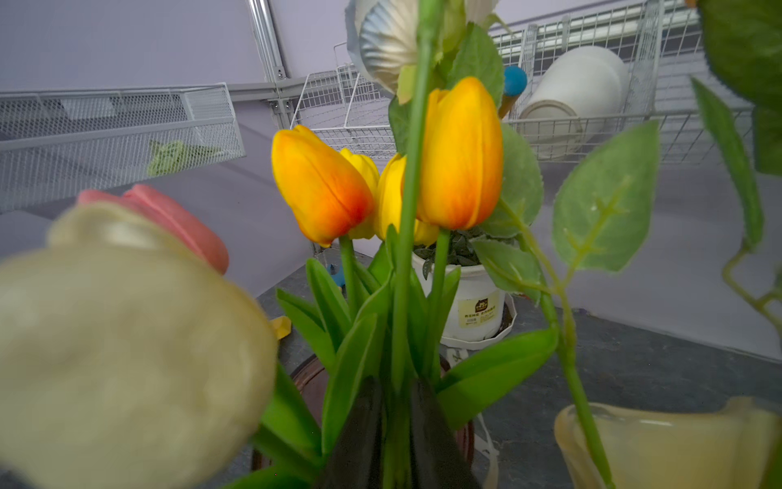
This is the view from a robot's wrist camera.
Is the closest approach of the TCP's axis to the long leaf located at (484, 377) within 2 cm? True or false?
false
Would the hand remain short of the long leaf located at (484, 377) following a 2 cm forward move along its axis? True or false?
false
